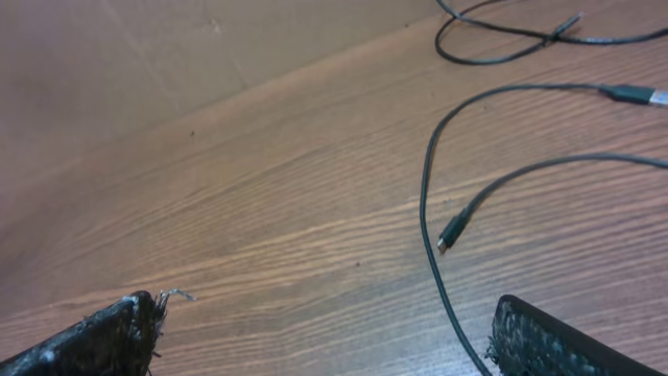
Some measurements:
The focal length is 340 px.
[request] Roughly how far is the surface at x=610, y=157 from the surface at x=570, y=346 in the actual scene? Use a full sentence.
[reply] The distance from the surface at x=610, y=157 to the surface at x=570, y=346 is 26.2 centimeters.
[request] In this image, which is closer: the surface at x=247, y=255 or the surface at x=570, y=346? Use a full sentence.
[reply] When the surface at x=247, y=255 and the surface at x=570, y=346 are compared by distance to the camera, the closer is the surface at x=570, y=346.
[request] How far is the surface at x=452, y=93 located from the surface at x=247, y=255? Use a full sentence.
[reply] The Euclidean distance from the surface at x=452, y=93 to the surface at x=247, y=255 measures 28.8 centimeters.
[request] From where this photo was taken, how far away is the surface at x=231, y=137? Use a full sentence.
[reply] The distance between the camera and the surface at x=231, y=137 comes out to 50.8 centimeters.
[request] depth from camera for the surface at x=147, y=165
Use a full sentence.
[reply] From where the picture was taken, the surface at x=147, y=165 is about 54.4 centimeters away.
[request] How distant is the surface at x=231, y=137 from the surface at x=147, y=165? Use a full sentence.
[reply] The distance separating the surface at x=147, y=165 and the surface at x=231, y=137 is roughly 15.6 centimeters.
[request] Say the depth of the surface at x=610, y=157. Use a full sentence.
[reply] From where the picture was taken, the surface at x=610, y=157 is about 26.1 centimeters away.
